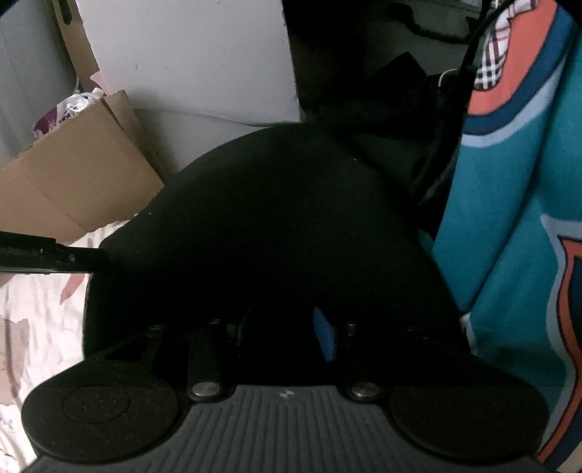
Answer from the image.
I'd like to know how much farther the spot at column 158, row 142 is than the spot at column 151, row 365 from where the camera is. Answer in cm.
That's about 25.3 cm.
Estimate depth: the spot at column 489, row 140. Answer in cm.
It's roughly 10.3 cm from the lens.
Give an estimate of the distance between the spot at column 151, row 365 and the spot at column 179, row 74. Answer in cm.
Roughly 31.7 cm.
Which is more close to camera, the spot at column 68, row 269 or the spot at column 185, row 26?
The nearer one is the spot at column 68, row 269.
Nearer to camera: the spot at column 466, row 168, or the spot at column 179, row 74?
The spot at column 466, row 168 is in front.
